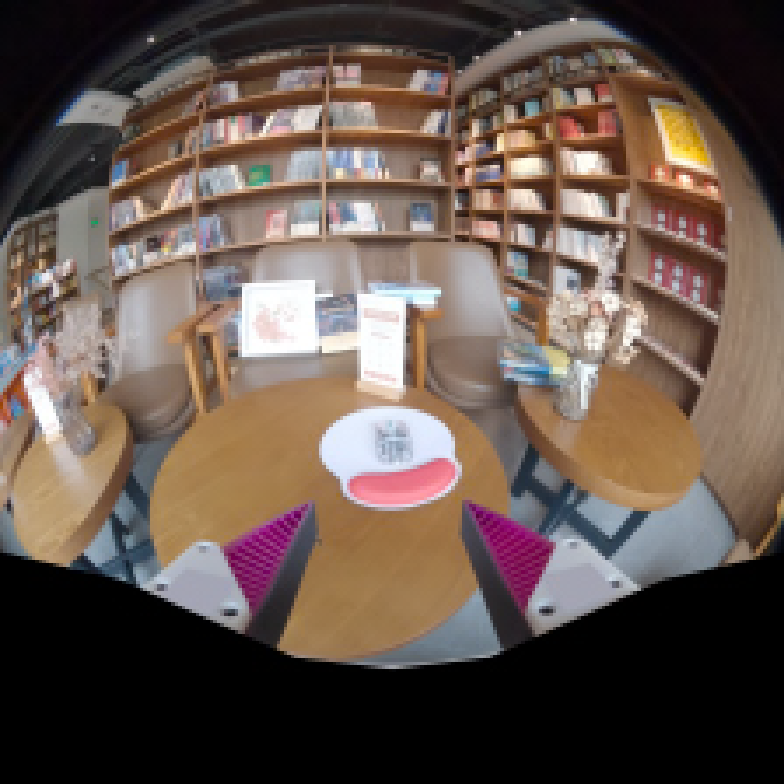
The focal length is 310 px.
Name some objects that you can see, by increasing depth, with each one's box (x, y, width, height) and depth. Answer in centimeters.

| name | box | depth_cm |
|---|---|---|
| round wooden side table | [150, 378, 358, 284] | 30.9 |
| red sausage-shaped object | [346, 458, 112, 50] | 44.5 |
| round wooden side table | [511, 368, 189, 188] | 50.4 |
| glass vase | [553, 357, 49, 63] | 58.7 |
| white sign stand | [357, 294, 49, 108] | 60.2 |
| book | [497, 340, 73, 38] | 77.1 |
| brown leather chair | [98, 262, 119, 179] | 91.5 |
| white picture frame | [238, 280, 80, 77] | 107.8 |
| book | [315, 294, 42, 60] | 111.7 |
| brown leather chair | [196, 238, 168, 164] | 114.6 |
| brown leather chair | [410, 242, 115, 168] | 115.3 |
| book | [248, 164, 22, 22] | 157.6 |
| book | [266, 210, 21, 28] | 183.6 |
| book | [410, 203, 24, 28] | 194.2 |

